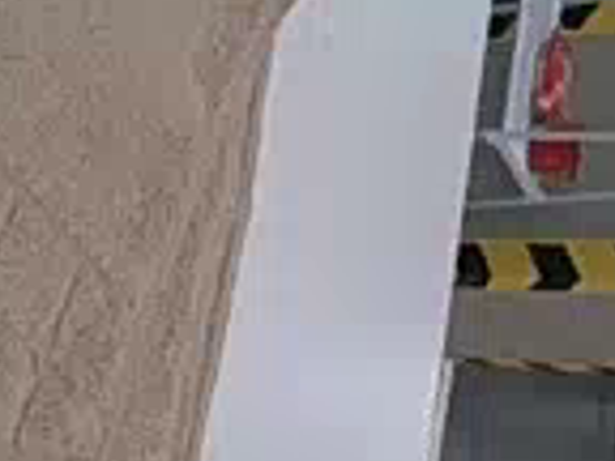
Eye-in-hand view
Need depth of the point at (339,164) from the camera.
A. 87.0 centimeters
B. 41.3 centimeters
B
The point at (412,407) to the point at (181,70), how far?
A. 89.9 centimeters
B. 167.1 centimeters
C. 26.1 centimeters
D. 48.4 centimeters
C
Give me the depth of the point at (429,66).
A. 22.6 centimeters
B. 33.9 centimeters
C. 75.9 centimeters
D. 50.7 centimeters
D
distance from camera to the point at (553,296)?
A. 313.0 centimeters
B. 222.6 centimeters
B
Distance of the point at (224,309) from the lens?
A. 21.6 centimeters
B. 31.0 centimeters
B
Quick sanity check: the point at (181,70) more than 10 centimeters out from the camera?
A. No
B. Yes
B
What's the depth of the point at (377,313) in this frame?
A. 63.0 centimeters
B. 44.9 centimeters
B
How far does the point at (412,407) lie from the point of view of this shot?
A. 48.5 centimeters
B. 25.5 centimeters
A
